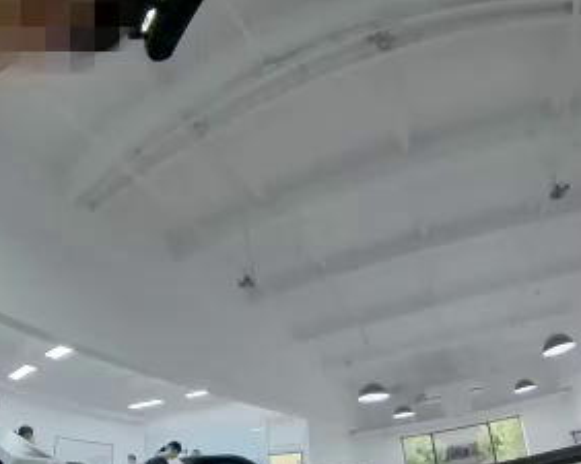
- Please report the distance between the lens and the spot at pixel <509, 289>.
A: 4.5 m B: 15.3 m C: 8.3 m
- A
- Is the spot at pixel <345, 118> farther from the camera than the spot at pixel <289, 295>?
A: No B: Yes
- A
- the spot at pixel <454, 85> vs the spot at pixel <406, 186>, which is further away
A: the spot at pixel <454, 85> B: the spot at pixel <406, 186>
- B
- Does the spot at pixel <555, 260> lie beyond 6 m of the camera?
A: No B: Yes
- A
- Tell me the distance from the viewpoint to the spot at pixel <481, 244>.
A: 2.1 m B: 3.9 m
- B
